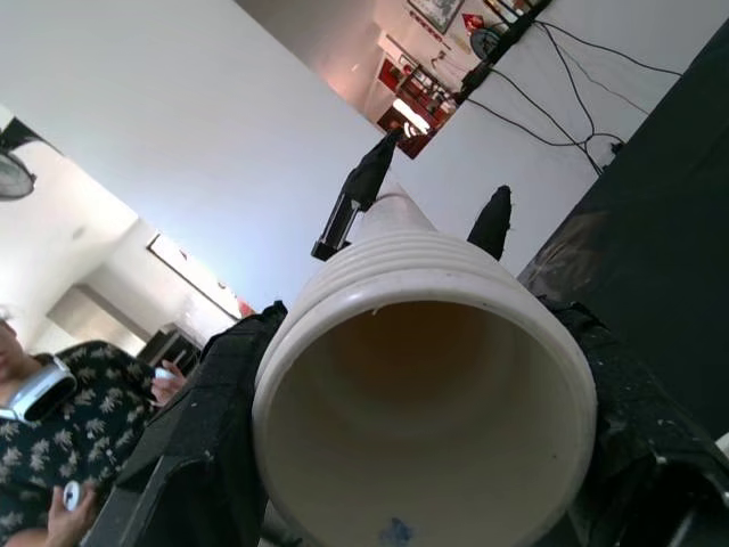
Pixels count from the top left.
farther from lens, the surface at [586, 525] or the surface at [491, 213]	surface at [491, 213]
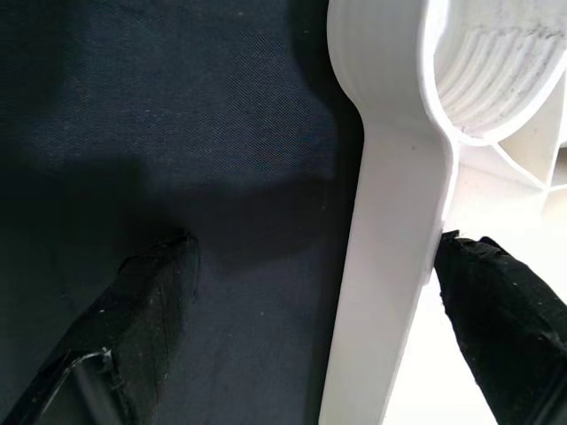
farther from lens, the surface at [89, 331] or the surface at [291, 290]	surface at [291, 290]
